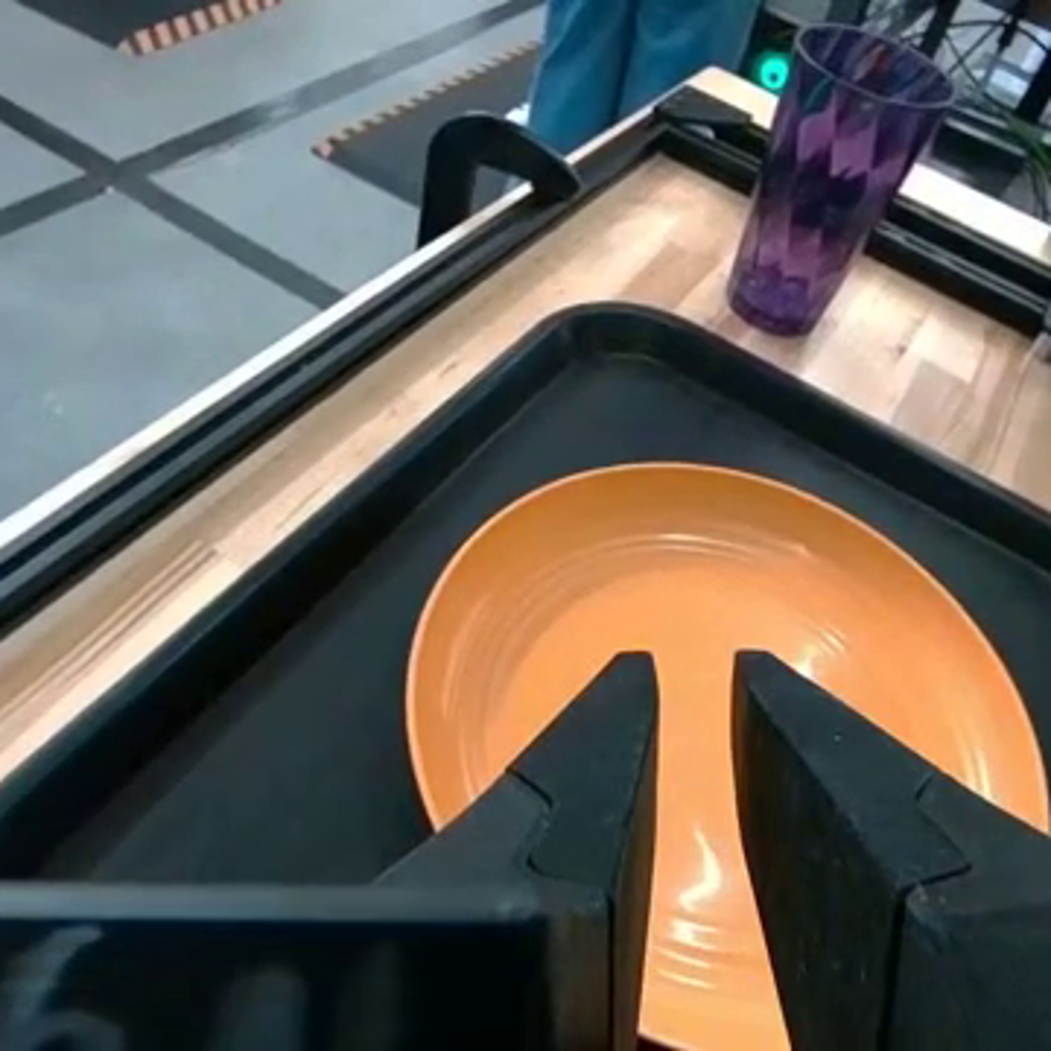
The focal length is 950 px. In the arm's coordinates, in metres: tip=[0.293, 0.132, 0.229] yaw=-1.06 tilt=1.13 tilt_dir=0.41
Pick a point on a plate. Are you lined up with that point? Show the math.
Plate: at (848, 632)
Spot straight below the gripper: below the image
Error right in the image ≈ 0.141 m
Error up in the image ≈ 0.201 m
Image right, in the arm's axes = (cos(yaw), sin(yaw)) = (cos(-1.06), sin(-1.06)) = (0.489, -0.872)
Image up, in the arm's axes = (-sin(yaw), cos(yaw)) = (0.872, 0.489)
Move = error right × image right + error up × image up = 0.141 × (0.489, -0.872) + 0.201 × (0.872, 0.489) = (0.244, -0.025) m
Target = tip + move = (0.293, 0.132) + (0.244, -0.025) = (0.537, 0.107) m
Length of the move = √(0.244² + (-0.025)²) = 0.245 m
Lined up (within 0.02 m)? 0.245 ≥ 0.02, so no
